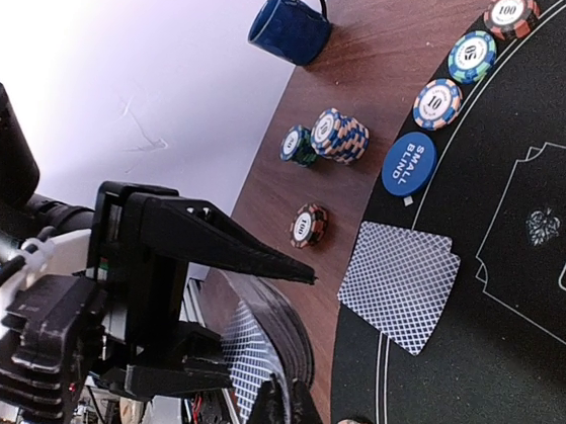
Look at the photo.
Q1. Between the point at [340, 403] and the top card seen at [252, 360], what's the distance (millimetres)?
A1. ~124 millimetres

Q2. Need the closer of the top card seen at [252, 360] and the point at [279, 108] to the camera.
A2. the top card seen at [252, 360]

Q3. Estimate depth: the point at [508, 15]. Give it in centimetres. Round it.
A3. ~16 centimetres

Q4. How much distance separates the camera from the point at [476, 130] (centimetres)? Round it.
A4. ~19 centimetres

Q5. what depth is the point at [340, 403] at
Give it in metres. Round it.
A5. ~0.21 metres

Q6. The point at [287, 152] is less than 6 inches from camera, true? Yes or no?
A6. no

